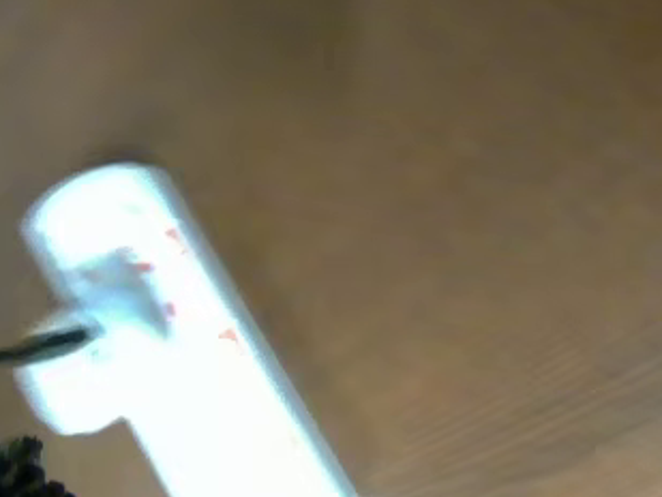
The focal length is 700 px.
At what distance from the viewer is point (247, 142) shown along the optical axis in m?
0.33

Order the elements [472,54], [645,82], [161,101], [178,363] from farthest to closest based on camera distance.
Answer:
[161,101], [178,363], [472,54], [645,82]

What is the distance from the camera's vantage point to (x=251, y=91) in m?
0.33

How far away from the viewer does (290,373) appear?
32.6 centimetres

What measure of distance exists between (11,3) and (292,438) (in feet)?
0.89

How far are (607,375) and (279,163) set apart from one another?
0.553 feet

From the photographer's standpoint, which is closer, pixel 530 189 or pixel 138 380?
pixel 530 189

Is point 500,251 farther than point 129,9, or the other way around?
point 129,9

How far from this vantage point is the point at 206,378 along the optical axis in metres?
0.31

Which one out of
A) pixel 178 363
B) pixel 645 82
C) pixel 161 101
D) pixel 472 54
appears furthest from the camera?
pixel 161 101

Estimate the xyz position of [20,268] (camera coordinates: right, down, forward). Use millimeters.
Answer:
(-166, 11, 387)

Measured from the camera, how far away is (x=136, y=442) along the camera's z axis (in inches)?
14.33

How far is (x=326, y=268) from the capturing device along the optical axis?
0.32m

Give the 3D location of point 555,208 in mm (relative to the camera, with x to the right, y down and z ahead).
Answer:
(91, -16, 273)

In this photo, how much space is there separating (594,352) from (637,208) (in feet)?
0.20

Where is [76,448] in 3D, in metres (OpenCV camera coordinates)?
(-0.133, 0.105, 0.380)

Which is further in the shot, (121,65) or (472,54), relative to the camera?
(121,65)

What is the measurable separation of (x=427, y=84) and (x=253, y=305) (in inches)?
5.09

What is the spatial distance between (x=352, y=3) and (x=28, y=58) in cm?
18.4

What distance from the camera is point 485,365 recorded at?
0.29 metres

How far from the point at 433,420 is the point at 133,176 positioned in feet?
0.57

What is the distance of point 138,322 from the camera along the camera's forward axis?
0.29 meters

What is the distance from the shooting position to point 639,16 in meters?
0.26
